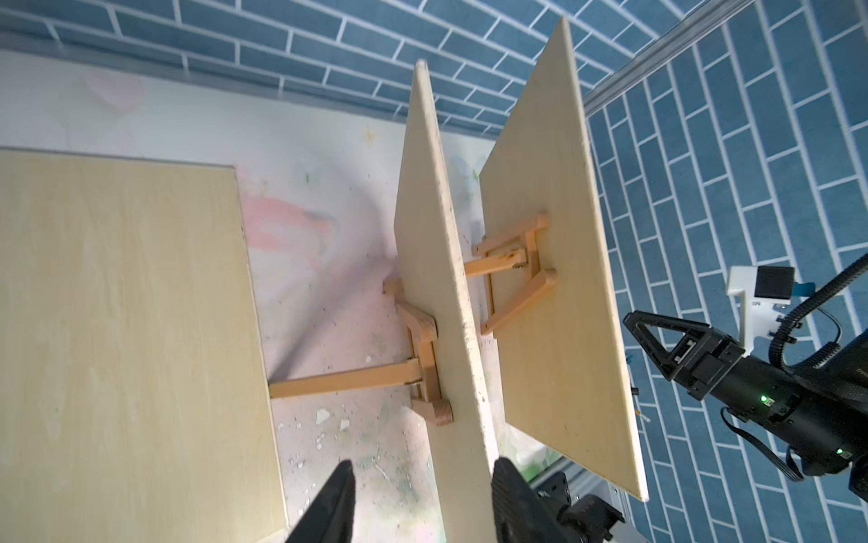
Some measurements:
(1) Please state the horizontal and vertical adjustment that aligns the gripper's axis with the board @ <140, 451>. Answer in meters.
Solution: 0.305 meters to the left / 0.202 meters down.
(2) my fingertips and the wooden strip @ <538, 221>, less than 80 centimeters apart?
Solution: Yes.
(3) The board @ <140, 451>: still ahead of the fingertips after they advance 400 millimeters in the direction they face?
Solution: No.
